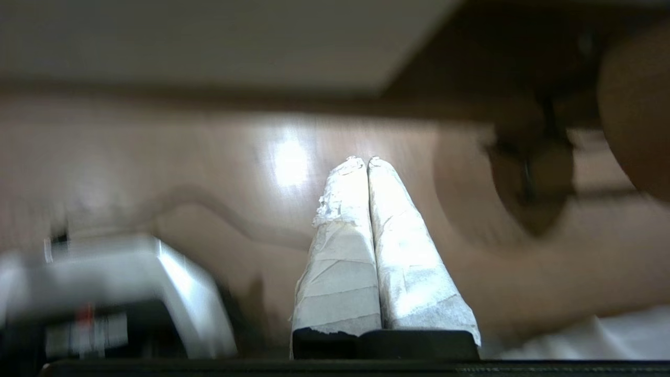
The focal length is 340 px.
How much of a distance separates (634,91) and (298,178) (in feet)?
2.446

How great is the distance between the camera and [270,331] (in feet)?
2.890

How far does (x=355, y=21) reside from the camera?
21.40 inches

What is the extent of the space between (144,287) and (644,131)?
3.114ft

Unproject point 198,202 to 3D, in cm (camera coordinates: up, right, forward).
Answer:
(-3.1, -35.9, 88.1)

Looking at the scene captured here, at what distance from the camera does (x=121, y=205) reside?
2.782ft

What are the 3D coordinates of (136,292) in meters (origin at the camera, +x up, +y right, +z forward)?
(-0.185, -0.358, 0.602)

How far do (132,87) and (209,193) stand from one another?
12.01 inches

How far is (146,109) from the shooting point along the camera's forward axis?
88.1 centimetres

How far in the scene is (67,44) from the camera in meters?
0.570

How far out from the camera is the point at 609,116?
0.656 meters

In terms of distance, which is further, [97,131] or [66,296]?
[97,131]

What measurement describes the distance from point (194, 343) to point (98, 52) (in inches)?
22.03

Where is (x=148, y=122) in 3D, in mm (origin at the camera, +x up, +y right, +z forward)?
(179, -489, 879)

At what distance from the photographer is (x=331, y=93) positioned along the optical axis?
86.6 cm

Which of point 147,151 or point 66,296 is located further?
point 147,151

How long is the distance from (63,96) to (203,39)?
0.512m

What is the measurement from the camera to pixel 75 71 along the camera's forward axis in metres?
0.670

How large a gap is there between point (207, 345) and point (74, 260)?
0.923ft

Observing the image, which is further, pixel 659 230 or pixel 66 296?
pixel 659 230

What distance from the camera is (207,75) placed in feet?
2.378
